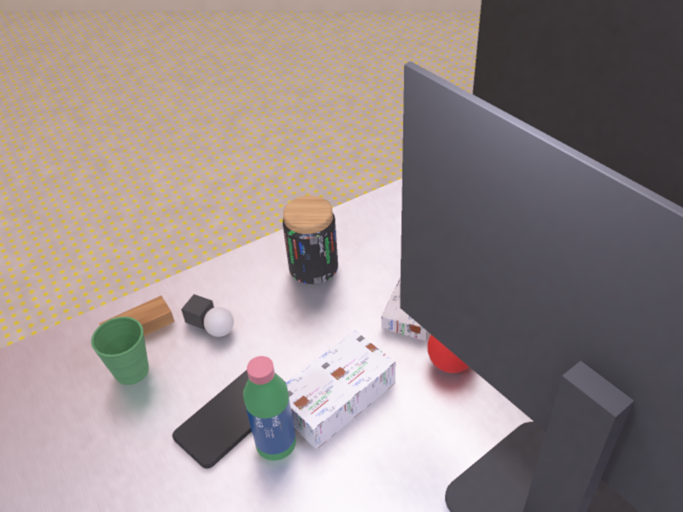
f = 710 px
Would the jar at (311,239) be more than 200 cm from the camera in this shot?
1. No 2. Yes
1.
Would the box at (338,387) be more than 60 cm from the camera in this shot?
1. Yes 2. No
1.
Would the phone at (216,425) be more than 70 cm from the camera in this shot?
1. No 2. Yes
2.
